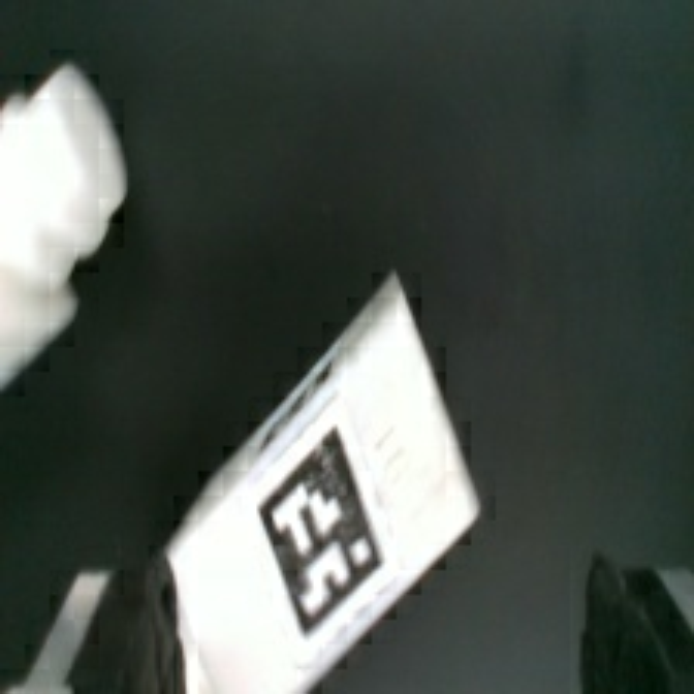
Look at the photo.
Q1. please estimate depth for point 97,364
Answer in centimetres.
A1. 13.2 centimetres

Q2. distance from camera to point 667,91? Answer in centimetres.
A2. 12.0 centimetres

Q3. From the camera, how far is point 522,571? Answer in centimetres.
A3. 13.3 centimetres

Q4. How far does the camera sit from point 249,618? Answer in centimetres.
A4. 10.5 centimetres

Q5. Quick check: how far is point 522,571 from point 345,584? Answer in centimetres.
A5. 5.6 centimetres

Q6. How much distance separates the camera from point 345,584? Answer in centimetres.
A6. 10.3 centimetres

